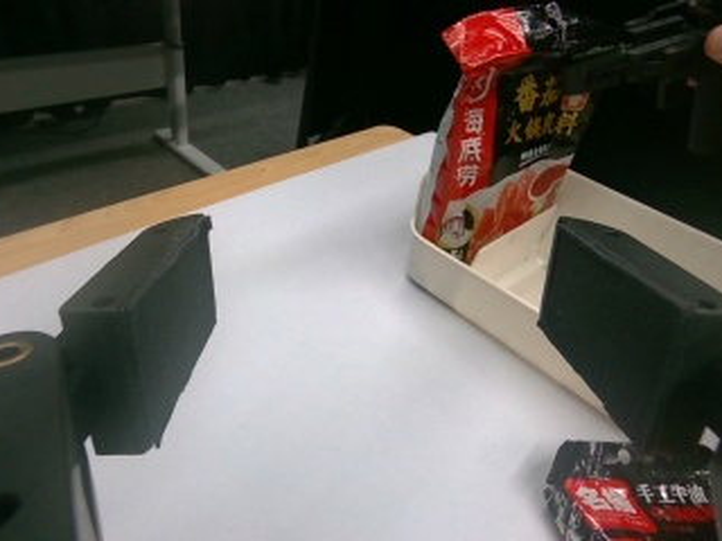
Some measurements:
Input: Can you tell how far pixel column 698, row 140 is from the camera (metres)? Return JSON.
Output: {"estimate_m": 0.378}
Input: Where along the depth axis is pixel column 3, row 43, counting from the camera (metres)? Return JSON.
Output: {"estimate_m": 1.659}
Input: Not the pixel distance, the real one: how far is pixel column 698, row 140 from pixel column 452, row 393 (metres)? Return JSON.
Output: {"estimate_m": 0.273}
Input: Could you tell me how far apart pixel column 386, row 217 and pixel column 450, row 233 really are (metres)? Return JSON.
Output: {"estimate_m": 0.126}
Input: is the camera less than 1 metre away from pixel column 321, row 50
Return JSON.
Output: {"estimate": false}
